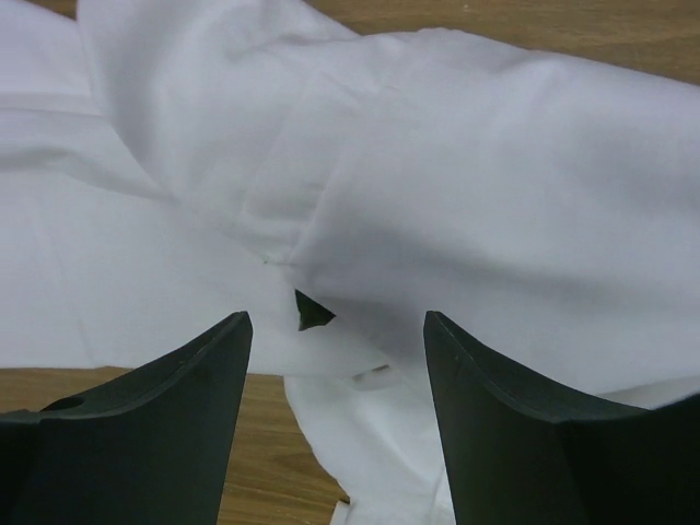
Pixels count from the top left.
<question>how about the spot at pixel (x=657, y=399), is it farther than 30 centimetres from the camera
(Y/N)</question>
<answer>N</answer>
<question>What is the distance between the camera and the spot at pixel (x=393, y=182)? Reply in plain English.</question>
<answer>I'd say 15.1 centimetres.</answer>
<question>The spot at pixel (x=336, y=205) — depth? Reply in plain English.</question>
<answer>About 15.5 centimetres.</answer>
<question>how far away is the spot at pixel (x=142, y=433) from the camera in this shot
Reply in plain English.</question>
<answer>7.3 centimetres from the camera.</answer>
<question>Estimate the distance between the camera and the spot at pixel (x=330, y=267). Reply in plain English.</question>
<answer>I'd estimate 16.7 centimetres.</answer>
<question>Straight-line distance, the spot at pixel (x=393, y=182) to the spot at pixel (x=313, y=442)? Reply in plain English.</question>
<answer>Close to 15.2 centimetres.</answer>
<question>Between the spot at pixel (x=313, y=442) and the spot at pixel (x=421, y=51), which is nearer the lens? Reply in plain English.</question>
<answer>I'd say the spot at pixel (x=421, y=51).</answer>
